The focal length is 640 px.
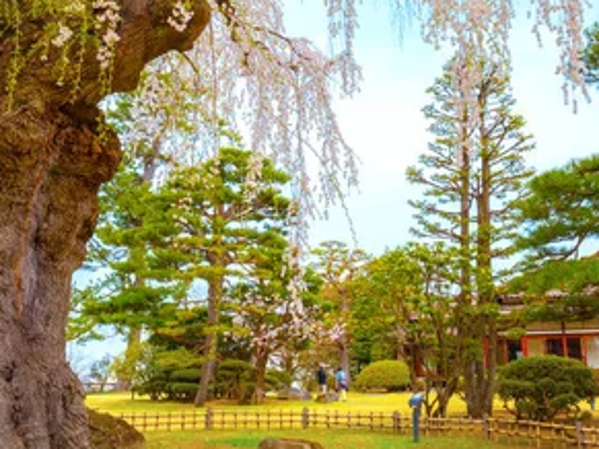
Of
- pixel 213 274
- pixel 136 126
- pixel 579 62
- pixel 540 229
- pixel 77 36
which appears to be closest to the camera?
pixel 579 62

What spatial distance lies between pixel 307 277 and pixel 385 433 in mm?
6351

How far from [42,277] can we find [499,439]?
26.4ft

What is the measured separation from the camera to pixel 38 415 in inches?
216

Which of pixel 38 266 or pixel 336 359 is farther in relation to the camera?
pixel 336 359

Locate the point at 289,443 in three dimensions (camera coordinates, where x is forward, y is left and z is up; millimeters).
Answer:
(8389, 95, -2692)

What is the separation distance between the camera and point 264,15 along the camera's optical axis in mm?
6061

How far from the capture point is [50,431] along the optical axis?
19.0ft

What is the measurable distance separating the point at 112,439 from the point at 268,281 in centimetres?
1017

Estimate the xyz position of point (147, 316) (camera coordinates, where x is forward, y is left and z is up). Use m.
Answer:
(17.54, 3.89, -2.31)

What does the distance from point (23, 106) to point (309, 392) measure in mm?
20860

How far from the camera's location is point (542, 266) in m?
10.8

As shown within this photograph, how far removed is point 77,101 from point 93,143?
22.8 inches

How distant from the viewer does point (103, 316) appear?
17.7m

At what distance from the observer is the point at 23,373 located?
18.0 ft

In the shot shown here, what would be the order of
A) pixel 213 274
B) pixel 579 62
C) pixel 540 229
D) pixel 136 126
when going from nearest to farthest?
1. pixel 579 62
2. pixel 136 126
3. pixel 540 229
4. pixel 213 274

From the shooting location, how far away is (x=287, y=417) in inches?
594

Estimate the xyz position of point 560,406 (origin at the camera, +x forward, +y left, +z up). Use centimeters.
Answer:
(1105, -451, -311)

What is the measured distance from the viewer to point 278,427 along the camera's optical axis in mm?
13710

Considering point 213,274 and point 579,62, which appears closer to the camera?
point 579,62

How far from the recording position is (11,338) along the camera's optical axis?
535cm

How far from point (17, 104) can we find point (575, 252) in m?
9.44

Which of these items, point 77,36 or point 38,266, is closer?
point 77,36
